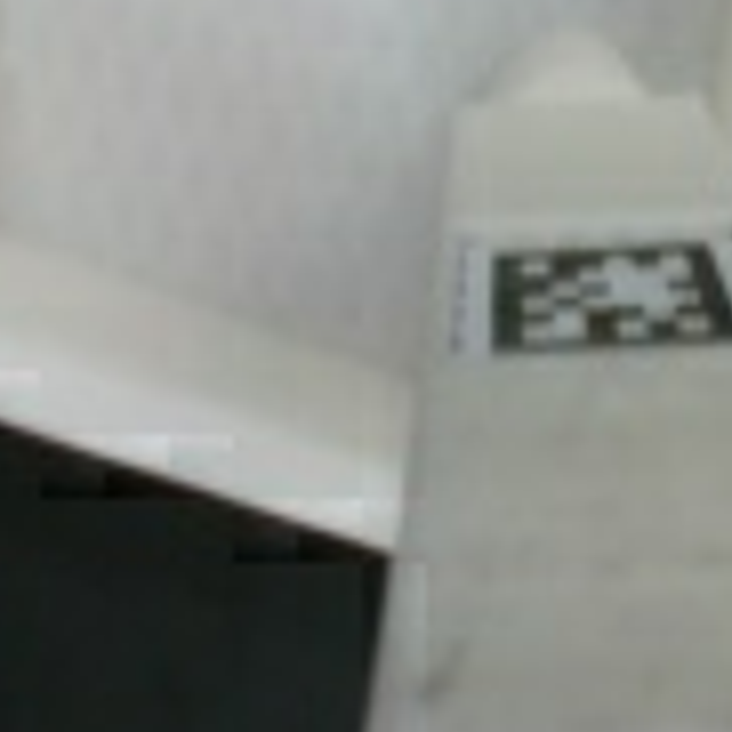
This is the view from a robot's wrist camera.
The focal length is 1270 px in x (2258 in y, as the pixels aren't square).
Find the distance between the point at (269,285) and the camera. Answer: I'd estimate 196mm.
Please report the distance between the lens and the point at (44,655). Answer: Its depth is about 209mm.
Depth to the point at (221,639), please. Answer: 206mm.
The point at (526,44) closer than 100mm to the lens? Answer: no
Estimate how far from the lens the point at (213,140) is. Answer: Close to 193mm.
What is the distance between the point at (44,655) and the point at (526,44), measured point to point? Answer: 92mm
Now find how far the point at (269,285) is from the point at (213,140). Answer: About 15mm, straight-line.
